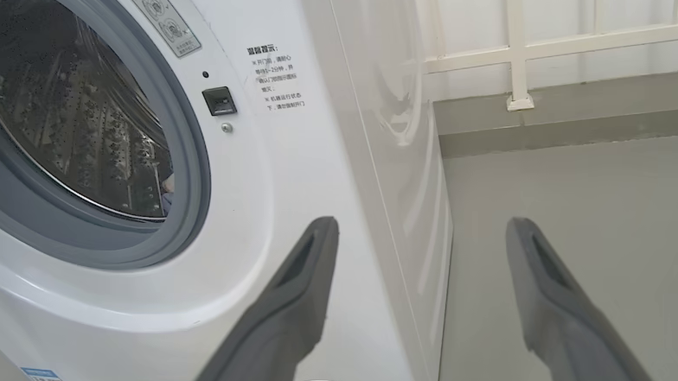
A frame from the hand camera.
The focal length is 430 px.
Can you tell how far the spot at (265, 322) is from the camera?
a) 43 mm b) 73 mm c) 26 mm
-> b
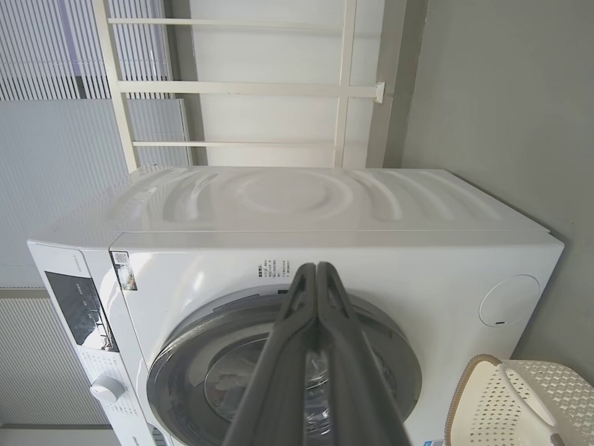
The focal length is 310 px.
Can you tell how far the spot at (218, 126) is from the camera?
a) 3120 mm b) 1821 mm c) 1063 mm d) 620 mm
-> c
